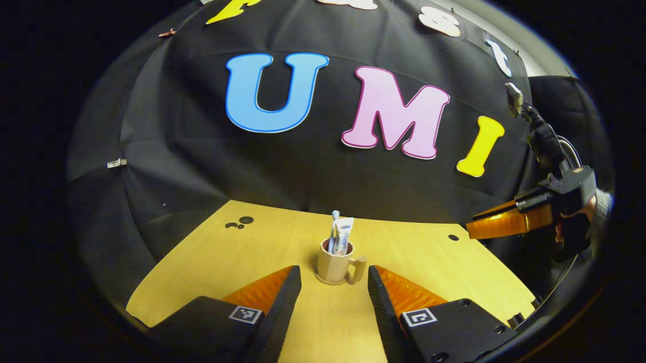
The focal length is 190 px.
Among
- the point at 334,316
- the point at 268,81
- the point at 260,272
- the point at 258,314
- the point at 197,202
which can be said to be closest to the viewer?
the point at 258,314

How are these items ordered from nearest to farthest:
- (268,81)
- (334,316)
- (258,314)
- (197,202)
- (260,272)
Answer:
(258,314)
(334,316)
(260,272)
(268,81)
(197,202)

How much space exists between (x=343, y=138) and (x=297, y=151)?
0.16 m

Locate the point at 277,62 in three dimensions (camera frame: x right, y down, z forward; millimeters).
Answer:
(-153, -422, 447)

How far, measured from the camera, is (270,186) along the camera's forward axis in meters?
0.66

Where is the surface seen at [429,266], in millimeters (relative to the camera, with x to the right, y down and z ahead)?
(333, 307, 448)

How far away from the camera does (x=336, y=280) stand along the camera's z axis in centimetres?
38.7

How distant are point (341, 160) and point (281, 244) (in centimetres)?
36.0

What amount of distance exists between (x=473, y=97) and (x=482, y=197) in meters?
0.52

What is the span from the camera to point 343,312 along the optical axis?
297 millimetres

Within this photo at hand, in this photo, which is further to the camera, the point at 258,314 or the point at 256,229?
the point at 256,229

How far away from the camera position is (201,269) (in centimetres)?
32.5

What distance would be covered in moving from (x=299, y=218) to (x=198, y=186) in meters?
0.43

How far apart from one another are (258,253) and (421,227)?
25.79 inches

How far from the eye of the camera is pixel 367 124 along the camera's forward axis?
0.54 meters

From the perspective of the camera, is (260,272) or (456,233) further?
(456,233)

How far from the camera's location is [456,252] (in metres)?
0.51

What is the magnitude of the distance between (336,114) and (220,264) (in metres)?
0.58

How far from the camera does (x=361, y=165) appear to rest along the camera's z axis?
1.990ft

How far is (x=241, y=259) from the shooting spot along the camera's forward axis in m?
0.41

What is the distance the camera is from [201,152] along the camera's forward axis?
1.831 feet

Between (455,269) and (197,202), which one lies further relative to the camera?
(197,202)

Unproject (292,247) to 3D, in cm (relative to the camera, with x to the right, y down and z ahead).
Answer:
(-9.3, 21.9, 50.5)
